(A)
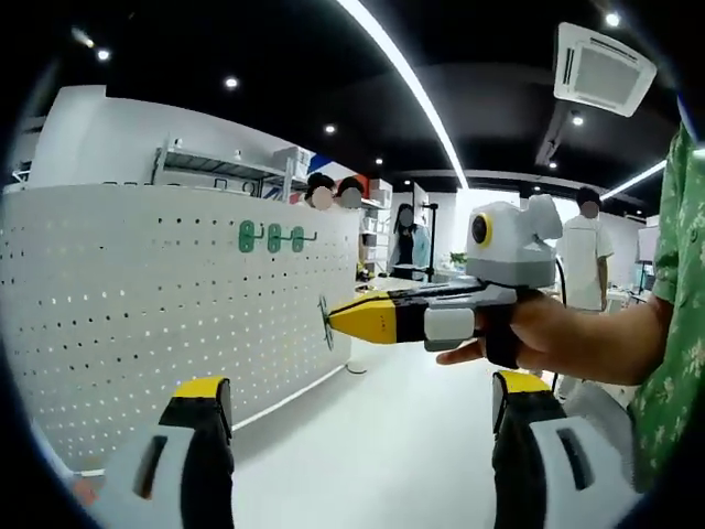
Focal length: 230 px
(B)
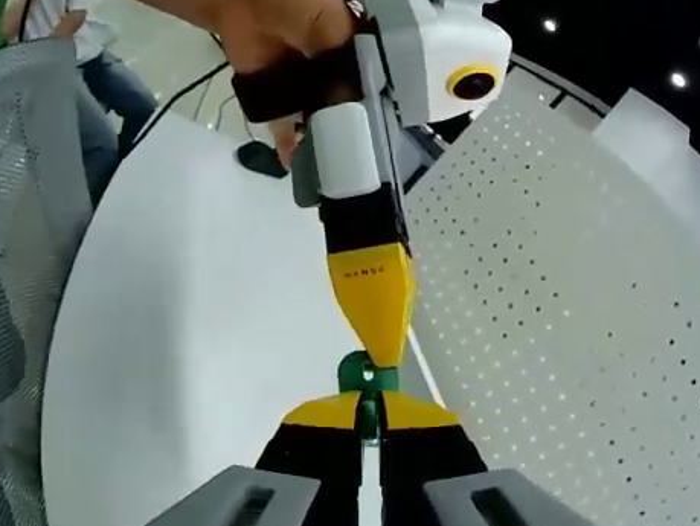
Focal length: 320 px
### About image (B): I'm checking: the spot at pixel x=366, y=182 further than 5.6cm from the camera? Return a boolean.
true

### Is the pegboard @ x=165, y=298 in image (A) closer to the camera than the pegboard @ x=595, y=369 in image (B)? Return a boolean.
true

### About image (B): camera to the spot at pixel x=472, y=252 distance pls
roughly 40.8cm

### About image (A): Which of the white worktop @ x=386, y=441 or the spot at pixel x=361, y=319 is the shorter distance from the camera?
the spot at pixel x=361, y=319

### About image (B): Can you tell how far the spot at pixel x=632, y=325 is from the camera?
roughly 22.4cm

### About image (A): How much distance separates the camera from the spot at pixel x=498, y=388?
roughly 8.5cm

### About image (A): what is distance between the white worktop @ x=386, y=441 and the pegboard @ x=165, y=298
roughly 38.9cm

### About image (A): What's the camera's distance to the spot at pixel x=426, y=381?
roughly 50.3cm

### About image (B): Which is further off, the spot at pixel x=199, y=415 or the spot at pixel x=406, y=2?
the spot at pixel x=199, y=415

